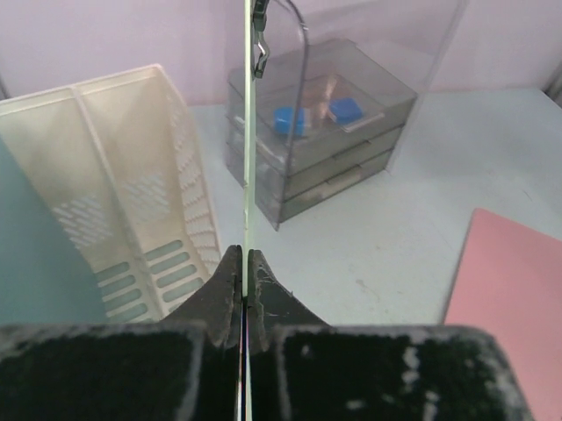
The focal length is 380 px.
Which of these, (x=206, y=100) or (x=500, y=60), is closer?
(x=206, y=100)

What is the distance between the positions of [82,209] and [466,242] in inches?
21.69

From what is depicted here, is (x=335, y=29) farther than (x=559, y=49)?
No

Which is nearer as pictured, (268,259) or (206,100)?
(268,259)

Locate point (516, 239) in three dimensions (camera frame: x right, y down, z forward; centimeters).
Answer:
(36.7, 4.5, 61.7)

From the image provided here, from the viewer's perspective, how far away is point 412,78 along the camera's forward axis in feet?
1.772

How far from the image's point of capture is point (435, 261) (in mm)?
576

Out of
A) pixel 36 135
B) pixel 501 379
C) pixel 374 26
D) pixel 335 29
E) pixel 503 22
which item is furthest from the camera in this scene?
pixel 503 22

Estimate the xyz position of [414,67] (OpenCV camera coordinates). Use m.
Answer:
(0.179, -0.193, 0.524)

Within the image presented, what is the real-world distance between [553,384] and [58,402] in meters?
0.594

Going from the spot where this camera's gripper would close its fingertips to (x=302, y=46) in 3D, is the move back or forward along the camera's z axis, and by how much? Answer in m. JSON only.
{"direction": "forward", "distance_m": 0.210}

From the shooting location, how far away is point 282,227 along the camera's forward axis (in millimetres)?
588

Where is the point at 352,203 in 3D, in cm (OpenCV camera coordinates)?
(11.6, -1.2, 63.3)

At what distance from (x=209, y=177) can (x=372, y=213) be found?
0.908ft

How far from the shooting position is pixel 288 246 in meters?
0.567

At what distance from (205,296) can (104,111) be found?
12.67 inches

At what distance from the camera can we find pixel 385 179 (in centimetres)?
67.6

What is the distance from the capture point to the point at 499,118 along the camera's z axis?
82.3 cm

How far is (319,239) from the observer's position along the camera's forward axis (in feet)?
1.903

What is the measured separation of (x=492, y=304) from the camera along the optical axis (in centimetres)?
53.5

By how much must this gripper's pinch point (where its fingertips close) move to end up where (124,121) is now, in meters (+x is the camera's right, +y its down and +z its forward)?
(-0.145, -0.108, 0.220)

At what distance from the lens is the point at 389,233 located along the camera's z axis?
60.1 centimetres

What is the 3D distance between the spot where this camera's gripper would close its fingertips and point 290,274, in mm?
396

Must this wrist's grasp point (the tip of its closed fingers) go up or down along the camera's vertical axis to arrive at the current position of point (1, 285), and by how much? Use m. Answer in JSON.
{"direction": "down", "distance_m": 0.026}

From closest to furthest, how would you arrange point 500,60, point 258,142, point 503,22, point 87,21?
point 258,142 < point 87,21 < point 503,22 < point 500,60

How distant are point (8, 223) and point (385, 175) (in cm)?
57.4

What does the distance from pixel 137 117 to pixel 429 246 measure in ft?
1.502
